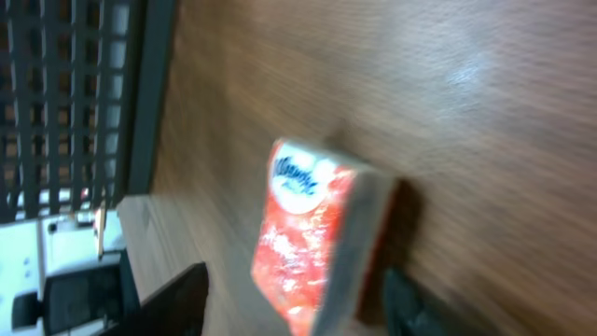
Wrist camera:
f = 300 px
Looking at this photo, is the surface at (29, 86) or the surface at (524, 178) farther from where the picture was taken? the surface at (29, 86)
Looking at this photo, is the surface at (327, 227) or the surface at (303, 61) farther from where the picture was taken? the surface at (303, 61)
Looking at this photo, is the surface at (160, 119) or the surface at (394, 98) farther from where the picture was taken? the surface at (160, 119)
